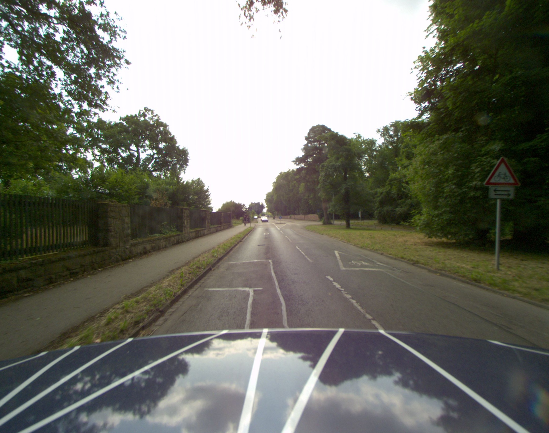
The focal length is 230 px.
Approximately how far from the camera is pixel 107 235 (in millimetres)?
6569

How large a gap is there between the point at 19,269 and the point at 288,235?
15834mm

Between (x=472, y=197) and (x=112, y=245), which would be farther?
(x=472, y=197)

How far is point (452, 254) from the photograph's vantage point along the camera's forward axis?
877 centimetres

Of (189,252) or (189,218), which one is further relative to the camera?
(189,218)

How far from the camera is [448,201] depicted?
946cm

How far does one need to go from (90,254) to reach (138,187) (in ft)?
95.7

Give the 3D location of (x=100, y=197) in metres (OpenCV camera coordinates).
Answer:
(-21.68, -2.32, 27.10)

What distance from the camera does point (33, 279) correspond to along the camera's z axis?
14.4ft

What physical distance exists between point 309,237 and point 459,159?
10522 millimetres

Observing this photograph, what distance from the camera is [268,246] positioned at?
13.2m

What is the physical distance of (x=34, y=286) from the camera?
4.42 meters

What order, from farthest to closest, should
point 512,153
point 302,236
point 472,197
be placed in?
point 302,236, point 512,153, point 472,197

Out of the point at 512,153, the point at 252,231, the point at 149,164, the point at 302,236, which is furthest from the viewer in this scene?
the point at 149,164

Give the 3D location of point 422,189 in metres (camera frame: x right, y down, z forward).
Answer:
(6.78, -1.23, 10.67)

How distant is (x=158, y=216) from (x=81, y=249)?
4.51 meters

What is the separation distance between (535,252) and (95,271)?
15.6 metres

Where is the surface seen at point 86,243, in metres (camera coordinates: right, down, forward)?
(-5.32, 0.76, 6.13)

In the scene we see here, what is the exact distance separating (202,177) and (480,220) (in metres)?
37.7

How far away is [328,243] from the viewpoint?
1388cm

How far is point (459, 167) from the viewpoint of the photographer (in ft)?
30.3

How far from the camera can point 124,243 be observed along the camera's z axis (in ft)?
24.1

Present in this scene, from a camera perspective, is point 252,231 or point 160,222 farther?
point 252,231
